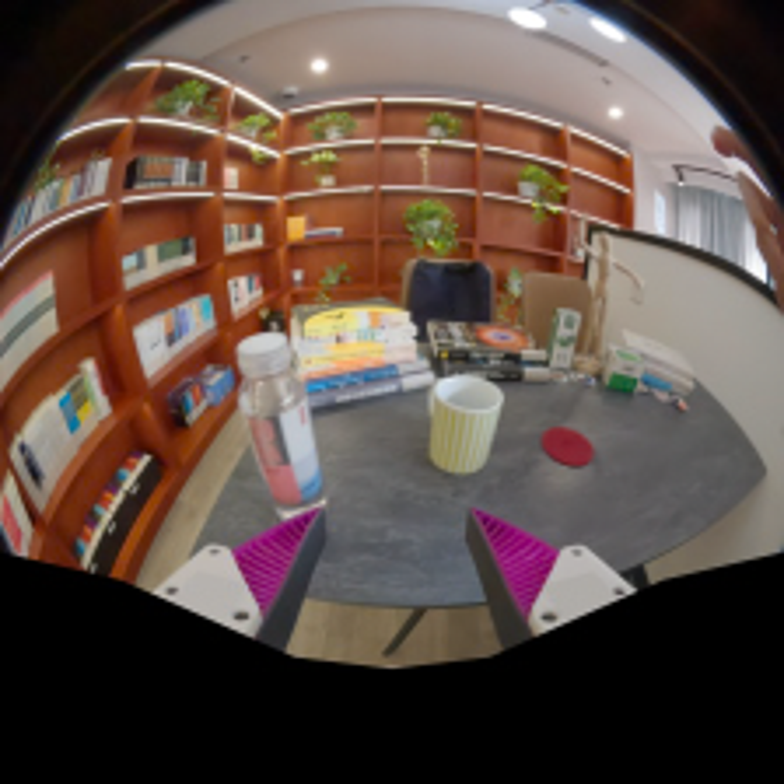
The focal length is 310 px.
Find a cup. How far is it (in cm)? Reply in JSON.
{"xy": [463, 411], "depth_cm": 31.3}
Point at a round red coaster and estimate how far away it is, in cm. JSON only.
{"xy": [568, 446], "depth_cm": 38.8}
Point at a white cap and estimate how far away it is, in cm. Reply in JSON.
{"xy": [267, 351], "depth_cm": 20.9}
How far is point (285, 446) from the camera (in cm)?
23.6
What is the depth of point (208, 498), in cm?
121.6
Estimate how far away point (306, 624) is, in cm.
76.3
